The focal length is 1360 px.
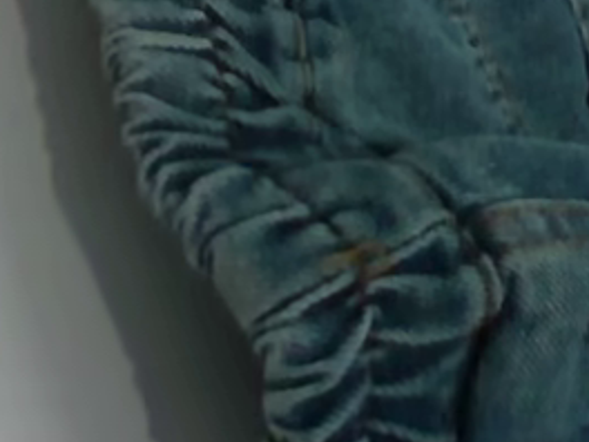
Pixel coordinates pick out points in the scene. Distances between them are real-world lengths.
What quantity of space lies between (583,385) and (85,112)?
0.101 m

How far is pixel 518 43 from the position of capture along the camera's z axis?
30.0 centimetres

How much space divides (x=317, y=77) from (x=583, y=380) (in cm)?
7.3

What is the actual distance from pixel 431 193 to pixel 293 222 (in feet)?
0.097

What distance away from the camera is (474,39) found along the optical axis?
288 millimetres

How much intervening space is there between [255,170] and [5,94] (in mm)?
42

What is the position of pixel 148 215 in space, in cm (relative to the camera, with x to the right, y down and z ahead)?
(-2.4, -0.1, 22.7)

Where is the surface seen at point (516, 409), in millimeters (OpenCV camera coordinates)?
(37, 31, 228)

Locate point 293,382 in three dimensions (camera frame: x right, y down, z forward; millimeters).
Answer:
(0, 24, 201)

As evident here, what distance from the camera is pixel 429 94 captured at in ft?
0.864

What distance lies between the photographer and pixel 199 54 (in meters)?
0.220

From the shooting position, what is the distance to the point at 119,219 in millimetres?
223

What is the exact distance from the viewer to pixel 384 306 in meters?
0.212

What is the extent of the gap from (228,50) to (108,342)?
0.171ft

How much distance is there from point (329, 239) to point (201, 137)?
0.026 metres

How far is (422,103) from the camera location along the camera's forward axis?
0.261m

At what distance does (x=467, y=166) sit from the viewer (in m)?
0.236

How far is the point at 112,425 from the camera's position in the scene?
0.207 meters
